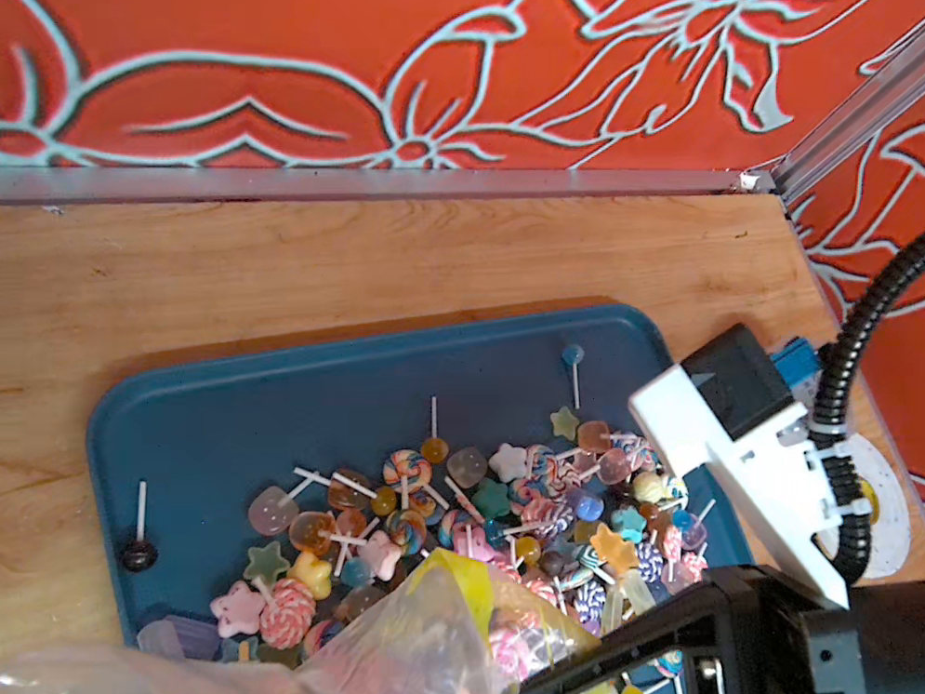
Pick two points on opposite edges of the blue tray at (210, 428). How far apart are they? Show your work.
Real span ≈ 38.5 cm
Edge pixels: (100, 518), (668, 352)
Span in the image = √((668 − 100)² + (518 − 352)²) = 592 px
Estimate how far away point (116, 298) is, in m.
0.330
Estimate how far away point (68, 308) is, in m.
0.318
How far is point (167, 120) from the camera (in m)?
0.355
